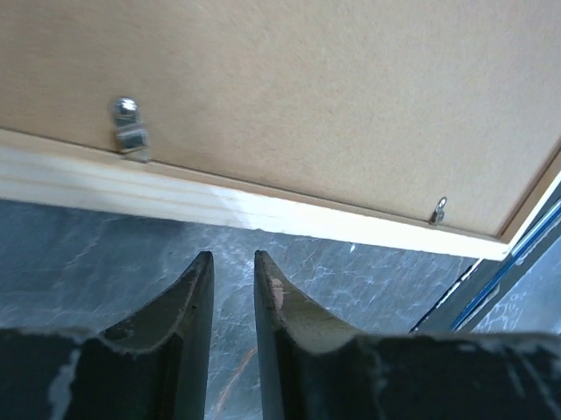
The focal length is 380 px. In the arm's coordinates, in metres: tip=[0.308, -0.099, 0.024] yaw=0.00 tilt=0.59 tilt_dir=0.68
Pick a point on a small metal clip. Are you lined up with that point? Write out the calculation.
Small metal clip: pixel (439, 213)
Spot straight below the gripper: (214, 237)
Offset right in the picture ≈ 0.147 m
Offset up in the picture ≈ -0.025 m (measured parallel to the ground, though from here the point appears above the landing spot)
Picture right, in the arm's axes = (cos(yaw), sin(yaw)) = (cos(0.00), sin(0.00)) = (1.000, 0.000)
Picture up, in the arm's axes = (-sin(yaw), cos(yaw)) = (0.000, 1.000)
Move = offset right · picture right + offset up · picture up = 0.147 · (1.000, 0.000) + (-0.025) · (0.000, 1.000) = (0.147, -0.025) m
Goal = tip + move = (0.308, -0.099) + (0.147, -0.025) = (0.455, -0.124) m
Length of the move = √(0.147² + (-0.025)²) = 0.149 m
Lined up (within 0.02 m)? 0.149 ≥ 0.02, so no
